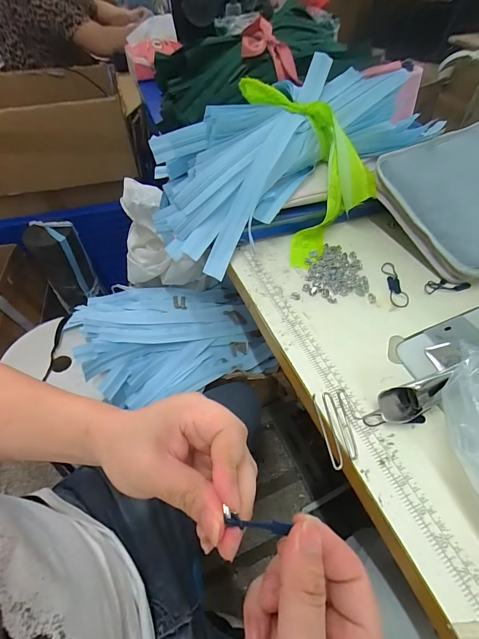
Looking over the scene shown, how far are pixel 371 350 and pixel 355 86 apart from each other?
0.467 metres

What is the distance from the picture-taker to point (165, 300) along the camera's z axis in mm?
706

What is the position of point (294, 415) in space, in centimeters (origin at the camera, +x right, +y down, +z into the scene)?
(18.2, 31.8, 105.0)

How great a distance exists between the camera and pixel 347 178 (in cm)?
50.6

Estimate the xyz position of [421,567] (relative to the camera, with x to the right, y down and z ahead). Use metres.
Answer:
(0.154, 0.210, 0.269)

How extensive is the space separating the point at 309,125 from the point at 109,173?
2.130ft

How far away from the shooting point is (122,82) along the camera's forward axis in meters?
0.929

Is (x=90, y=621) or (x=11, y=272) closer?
(x=90, y=621)

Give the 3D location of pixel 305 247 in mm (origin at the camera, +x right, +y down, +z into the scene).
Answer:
(107, -116, 515)

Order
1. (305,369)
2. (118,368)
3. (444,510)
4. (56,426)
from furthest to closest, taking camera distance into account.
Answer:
(118,368), (305,369), (444,510), (56,426)

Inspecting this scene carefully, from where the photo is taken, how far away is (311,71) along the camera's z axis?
53.4 centimetres

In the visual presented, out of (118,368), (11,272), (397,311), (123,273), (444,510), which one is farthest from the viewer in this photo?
(123,273)

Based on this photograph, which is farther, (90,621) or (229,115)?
(229,115)

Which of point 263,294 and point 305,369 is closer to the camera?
point 305,369

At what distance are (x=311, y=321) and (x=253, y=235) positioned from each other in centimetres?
17.5

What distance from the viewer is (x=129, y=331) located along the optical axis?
2.098 ft

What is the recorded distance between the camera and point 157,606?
0.357m

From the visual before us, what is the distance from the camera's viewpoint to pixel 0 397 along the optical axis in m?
0.284

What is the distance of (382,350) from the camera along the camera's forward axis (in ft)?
1.303

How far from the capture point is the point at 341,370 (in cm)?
38.3

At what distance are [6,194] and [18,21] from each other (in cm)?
54.3

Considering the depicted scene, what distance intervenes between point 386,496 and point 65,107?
1041 mm

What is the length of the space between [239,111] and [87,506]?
0.588 metres
